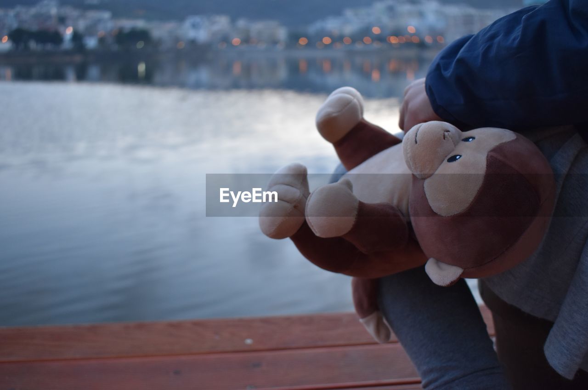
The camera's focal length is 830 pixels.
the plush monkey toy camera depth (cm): 96.9
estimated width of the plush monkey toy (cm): 23.8
